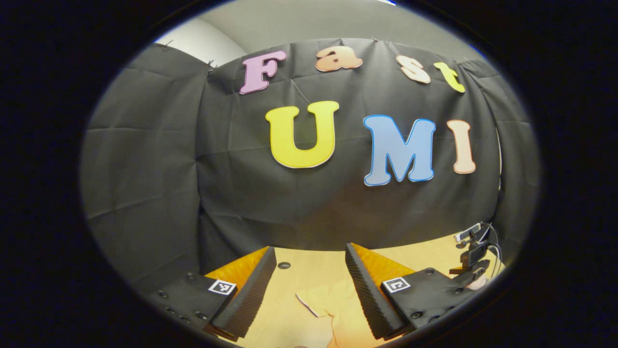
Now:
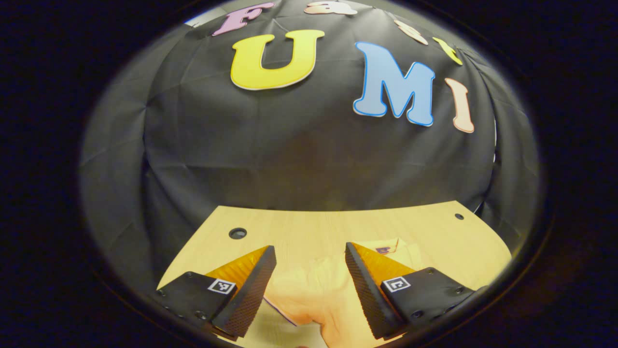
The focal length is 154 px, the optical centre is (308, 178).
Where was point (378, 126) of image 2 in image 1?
[385, 190]
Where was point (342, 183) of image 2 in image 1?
[359, 232]
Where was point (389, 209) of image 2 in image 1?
[396, 247]
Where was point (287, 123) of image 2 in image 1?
[318, 194]
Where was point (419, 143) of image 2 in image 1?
[421, 195]
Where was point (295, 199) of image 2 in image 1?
[325, 243]
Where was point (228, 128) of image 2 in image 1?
[276, 195]
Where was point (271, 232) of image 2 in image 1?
[307, 264]
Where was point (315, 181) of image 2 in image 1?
[339, 231]
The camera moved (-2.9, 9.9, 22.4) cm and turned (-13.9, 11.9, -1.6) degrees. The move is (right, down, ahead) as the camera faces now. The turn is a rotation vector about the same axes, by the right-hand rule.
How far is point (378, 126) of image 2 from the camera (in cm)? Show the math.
Same point in image 1: (385, 190)
Lens distortion: too large to triangulate
Depth by eye ≈ 43.4 cm
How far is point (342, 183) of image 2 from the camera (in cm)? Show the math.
Same point in image 1: (359, 232)
Lens distortion: too large to triangulate
Depth by eye ≈ 50.6 cm
